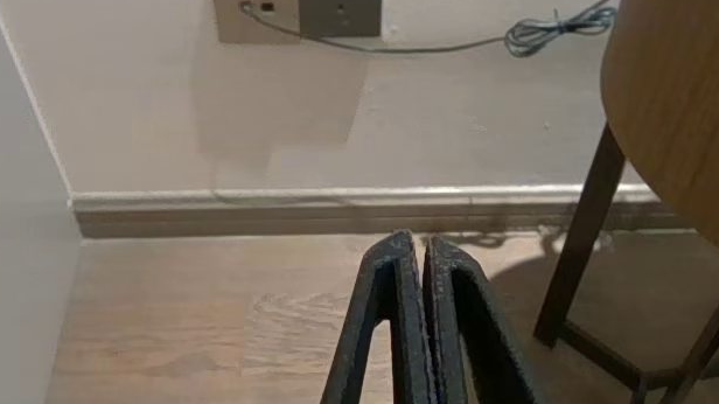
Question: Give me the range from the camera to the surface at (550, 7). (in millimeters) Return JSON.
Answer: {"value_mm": 803}

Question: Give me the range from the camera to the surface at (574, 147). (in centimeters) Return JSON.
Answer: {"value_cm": 94}

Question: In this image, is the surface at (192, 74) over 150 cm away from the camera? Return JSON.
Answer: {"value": false}

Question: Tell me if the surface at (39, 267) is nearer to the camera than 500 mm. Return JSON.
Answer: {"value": false}

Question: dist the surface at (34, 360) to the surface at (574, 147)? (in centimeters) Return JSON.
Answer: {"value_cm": 68}

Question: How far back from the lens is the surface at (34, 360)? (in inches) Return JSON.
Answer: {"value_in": 32}

